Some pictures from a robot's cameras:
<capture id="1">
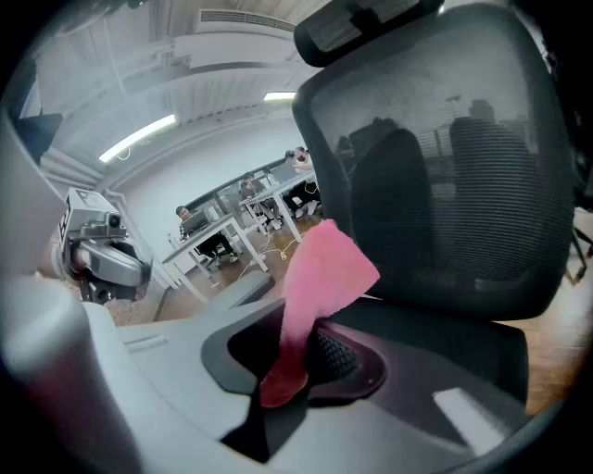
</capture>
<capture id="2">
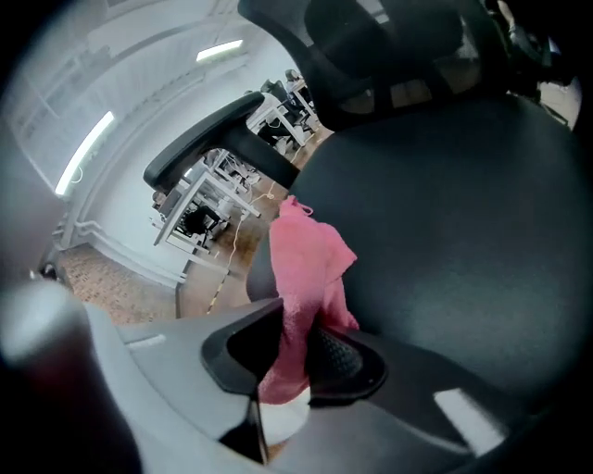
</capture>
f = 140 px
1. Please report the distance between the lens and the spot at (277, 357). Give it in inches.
The estimated depth of the spot at (277, 357) from the camera is 3.4 in.
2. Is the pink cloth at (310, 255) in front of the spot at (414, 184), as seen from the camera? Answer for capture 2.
Yes
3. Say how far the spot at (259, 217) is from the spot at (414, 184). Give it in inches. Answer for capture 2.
The distance from the spot at (259, 217) to the spot at (414, 184) is 58.7 in.
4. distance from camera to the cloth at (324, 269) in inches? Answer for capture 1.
The cloth at (324, 269) is at a depth of 4.0 in.
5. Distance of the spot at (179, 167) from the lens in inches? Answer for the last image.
The scene depth at the spot at (179, 167) is 5.1 in.
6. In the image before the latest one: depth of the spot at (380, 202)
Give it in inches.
The z-distance from the camera to the spot at (380, 202) is 7.7 in.
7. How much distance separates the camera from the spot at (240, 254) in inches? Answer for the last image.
Measured from the camera, the spot at (240, 254) is 53.6 in away.
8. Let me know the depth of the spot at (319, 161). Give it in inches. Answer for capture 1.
The estimated depth of the spot at (319, 161) from the camera is 10.1 in.
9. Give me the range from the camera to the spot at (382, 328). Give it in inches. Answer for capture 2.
The scene depth at the spot at (382, 328) is 3.2 in.
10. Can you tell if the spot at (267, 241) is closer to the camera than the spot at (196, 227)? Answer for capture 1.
No
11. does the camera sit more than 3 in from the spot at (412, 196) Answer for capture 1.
Yes
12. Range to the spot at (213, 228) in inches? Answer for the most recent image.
The estimated depth of the spot at (213, 228) from the camera is 87.8 in.
